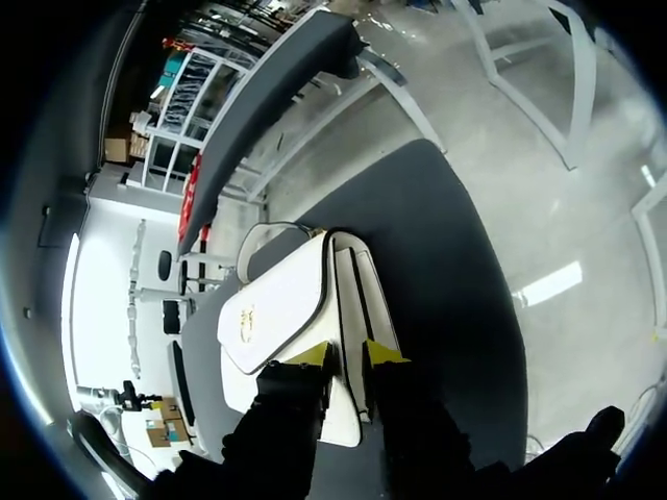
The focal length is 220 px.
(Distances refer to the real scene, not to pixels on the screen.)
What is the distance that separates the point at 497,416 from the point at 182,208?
163.9 cm

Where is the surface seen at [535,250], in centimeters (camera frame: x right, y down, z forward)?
(68.5, -3.0, 58.1)

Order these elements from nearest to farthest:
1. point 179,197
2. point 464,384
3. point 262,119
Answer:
point 464,384 < point 262,119 < point 179,197

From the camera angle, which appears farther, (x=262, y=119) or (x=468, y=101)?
(x=468, y=101)

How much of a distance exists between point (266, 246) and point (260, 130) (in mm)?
561

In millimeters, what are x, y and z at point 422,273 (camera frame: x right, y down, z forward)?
(52, 10, 142)

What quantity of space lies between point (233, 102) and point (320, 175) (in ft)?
2.707

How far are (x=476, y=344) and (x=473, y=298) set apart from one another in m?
0.029

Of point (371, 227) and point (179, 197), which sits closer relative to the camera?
point (371, 227)

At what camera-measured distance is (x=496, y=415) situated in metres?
0.087

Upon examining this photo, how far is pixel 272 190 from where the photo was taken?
78.82 inches

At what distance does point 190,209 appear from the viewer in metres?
0.961

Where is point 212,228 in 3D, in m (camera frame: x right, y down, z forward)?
(-2.268, -0.511, 3.241)

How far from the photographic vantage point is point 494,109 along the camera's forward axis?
704 mm

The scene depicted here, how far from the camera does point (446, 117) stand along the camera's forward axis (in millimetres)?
887

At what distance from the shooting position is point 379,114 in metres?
1.248

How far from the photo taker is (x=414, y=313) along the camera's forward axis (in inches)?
5.57

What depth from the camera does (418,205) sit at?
0.151 m

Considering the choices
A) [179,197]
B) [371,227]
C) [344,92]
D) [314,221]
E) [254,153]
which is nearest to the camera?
[371,227]

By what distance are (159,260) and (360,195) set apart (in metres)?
2.128

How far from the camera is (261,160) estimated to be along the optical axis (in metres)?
2.250

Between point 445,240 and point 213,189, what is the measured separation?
93.4 cm
